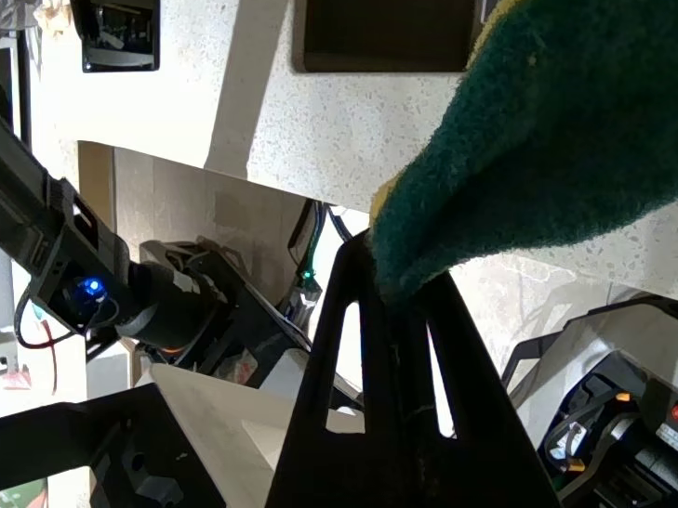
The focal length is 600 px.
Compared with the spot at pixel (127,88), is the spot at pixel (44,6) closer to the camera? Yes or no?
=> no
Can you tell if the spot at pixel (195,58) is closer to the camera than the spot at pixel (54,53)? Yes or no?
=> yes
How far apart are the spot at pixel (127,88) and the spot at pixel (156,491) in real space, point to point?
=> 683 millimetres
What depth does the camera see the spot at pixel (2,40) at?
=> 1180 millimetres
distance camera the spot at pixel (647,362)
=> 900 millimetres
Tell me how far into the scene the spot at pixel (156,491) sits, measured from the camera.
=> 267 millimetres
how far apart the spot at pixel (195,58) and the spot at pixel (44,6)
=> 559 millimetres
